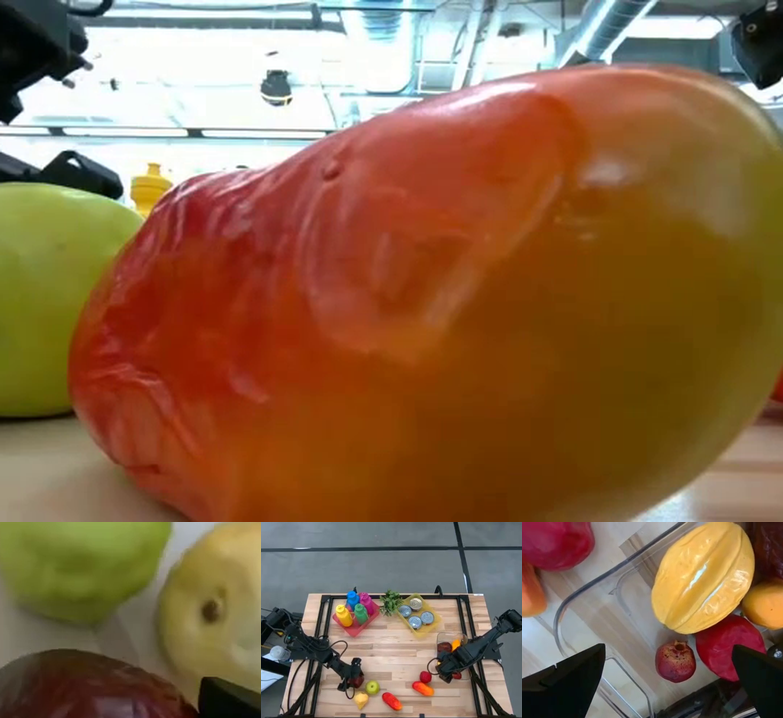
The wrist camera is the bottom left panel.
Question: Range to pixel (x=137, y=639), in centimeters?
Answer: I'd estimate 17.9 cm.

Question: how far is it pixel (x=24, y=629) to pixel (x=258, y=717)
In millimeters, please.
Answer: I get 104 mm.

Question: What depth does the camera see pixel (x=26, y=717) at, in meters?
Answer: I'd estimate 0.081 m.

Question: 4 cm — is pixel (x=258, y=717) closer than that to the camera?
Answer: no

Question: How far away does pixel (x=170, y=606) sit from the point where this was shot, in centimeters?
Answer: It's 14.4 cm away.

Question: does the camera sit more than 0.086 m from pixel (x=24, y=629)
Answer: yes

